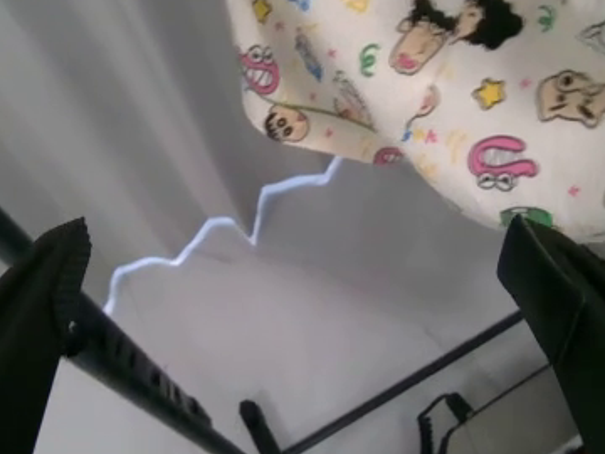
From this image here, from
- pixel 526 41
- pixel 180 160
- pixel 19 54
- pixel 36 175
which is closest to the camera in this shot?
pixel 526 41

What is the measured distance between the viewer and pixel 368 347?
3.610ft

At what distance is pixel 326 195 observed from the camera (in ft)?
4.350

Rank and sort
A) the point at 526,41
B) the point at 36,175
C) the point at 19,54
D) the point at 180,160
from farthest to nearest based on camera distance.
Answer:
1. the point at 180,160
2. the point at 36,175
3. the point at 19,54
4. the point at 526,41

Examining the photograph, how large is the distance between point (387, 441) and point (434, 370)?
0.527 feet

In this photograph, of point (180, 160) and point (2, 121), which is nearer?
point (2, 121)

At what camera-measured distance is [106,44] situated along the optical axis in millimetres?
902

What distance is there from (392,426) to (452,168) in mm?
690

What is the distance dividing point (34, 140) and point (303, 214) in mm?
619

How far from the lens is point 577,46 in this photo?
0.380 m

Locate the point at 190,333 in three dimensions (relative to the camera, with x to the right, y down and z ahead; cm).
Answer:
(-25.1, 24.0, 119.0)

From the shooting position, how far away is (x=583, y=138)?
1.413 ft

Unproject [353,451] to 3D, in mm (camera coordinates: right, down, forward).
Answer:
(93, 413, 991)

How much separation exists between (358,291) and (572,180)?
763 mm

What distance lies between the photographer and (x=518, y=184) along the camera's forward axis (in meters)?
0.454

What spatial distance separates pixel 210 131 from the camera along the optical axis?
1.118 metres

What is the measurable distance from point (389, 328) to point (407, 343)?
0.048 metres

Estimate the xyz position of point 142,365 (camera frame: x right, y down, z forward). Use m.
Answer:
(-0.134, 0.116, 0.439)

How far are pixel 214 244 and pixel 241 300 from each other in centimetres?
17.2

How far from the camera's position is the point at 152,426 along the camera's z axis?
1076 mm

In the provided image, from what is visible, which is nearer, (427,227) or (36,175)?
(36,175)

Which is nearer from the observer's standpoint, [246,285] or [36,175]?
[36,175]

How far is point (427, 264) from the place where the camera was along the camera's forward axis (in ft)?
3.878
